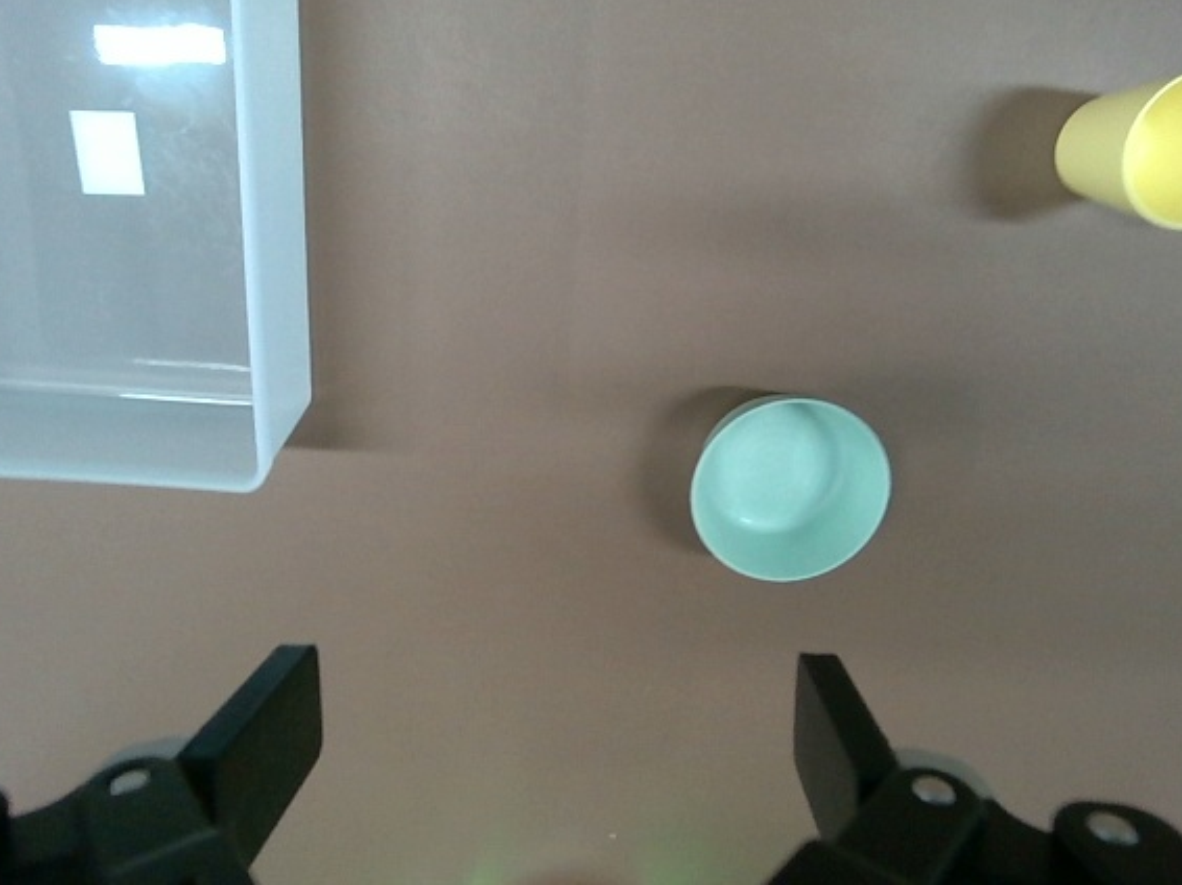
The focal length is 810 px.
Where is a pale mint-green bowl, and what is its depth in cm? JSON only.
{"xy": [790, 489], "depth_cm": 52.7}
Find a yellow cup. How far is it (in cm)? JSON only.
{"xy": [1168, 147], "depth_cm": 44.8}
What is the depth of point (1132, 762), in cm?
60.4
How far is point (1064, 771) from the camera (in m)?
0.605
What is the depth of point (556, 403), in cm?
50.9
